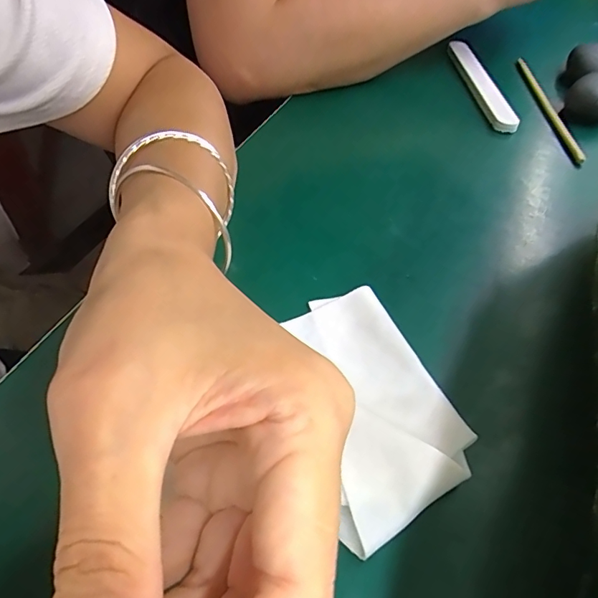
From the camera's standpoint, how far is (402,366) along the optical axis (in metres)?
0.204

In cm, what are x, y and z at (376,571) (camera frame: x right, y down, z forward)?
(2.6, 9.1, 15.3)

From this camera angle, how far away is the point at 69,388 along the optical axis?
94 millimetres

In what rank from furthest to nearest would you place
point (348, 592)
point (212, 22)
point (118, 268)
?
point (212, 22)
point (348, 592)
point (118, 268)

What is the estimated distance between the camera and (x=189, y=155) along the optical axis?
223 millimetres

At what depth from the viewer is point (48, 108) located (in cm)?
24.9

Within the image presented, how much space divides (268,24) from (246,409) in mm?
323

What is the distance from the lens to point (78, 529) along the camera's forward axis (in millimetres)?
87

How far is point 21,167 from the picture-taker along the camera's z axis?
1135mm

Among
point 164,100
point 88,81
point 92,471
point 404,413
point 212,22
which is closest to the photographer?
point 92,471

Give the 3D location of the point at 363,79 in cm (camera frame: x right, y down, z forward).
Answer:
(5.6, -19.2, 40.2)

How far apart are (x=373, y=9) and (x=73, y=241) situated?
1.060 metres

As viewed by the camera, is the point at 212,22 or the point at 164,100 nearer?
the point at 164,100

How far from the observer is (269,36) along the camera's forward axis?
341 mm

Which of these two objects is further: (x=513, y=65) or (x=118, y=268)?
(x=513, y=65)

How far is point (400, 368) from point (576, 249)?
0.160 m

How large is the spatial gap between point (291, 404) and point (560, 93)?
0.450m

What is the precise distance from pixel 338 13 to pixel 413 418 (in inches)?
12.63

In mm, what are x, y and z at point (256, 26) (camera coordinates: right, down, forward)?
(-31, -199, 334)

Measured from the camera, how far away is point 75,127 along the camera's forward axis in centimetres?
28.4

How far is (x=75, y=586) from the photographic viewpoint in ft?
0.275

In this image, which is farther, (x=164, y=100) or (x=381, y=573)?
(x=164, y=100)

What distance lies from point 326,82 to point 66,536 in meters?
0.385
